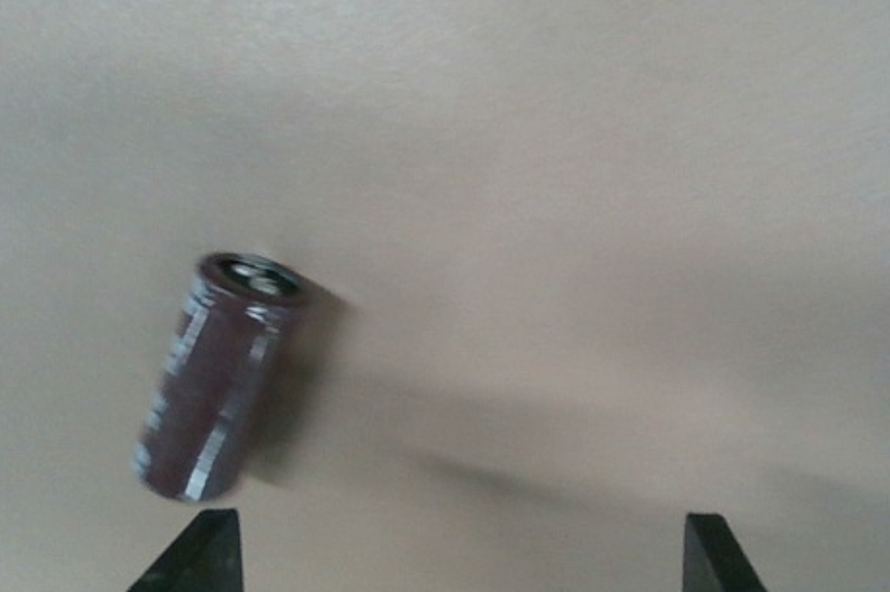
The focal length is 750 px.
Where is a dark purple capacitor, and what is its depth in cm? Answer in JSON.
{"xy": [223, 374], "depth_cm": 18.6}
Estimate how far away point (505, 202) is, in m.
0.20
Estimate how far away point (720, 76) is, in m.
0.18
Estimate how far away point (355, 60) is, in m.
0.19
